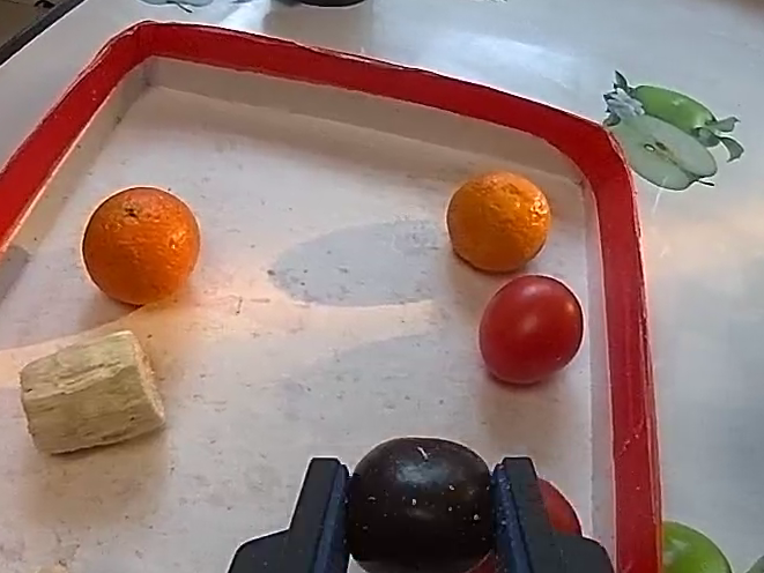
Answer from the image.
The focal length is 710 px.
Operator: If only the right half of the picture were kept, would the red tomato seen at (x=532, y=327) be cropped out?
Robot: no
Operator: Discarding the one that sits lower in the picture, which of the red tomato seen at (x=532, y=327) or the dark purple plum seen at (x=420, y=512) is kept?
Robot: the red tomato
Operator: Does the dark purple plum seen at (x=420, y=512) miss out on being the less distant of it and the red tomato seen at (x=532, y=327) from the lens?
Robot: no
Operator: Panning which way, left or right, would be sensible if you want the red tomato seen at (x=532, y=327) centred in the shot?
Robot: right
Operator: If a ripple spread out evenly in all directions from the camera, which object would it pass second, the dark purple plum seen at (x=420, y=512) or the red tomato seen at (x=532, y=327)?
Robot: the red tomato
